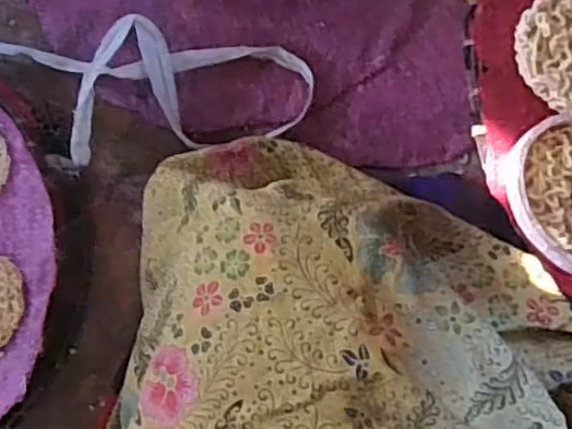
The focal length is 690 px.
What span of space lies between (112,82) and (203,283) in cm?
24.5

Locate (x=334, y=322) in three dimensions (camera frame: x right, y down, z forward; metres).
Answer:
(0.026, 0.062, 0.424)

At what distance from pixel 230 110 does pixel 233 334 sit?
239 millimetres

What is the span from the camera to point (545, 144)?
39.4cm

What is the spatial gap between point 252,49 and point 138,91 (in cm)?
10.9

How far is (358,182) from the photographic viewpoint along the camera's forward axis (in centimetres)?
57.7

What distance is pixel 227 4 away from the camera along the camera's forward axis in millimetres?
617

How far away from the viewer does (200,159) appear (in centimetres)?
54.6

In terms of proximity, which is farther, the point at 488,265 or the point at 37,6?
the point at 37,6

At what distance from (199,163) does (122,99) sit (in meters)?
0.112

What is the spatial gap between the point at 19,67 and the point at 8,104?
5.0 cm

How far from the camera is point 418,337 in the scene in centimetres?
43.9

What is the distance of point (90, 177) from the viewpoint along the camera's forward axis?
57.9cm

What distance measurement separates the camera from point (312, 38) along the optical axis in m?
0.620

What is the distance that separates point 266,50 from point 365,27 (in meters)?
0.093

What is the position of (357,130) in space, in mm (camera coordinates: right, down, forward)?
(59, -75, 616)

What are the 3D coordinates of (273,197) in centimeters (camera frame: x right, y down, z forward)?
(-1.1, -1.3, 47.2)

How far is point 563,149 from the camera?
1.296 ft

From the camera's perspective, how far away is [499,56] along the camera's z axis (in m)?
0.408
